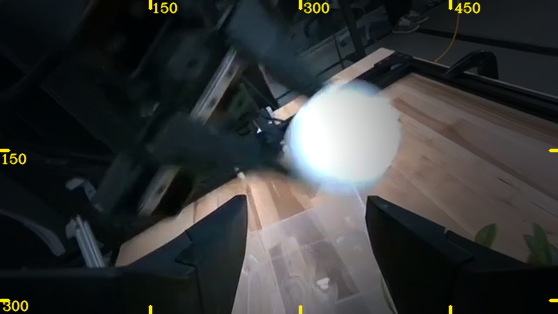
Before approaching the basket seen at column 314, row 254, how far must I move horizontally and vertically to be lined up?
Translate 1.2 inches right and 7.6 inches down.
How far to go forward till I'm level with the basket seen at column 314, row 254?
The basket seen at column 314, row 254: 8.2 inches.
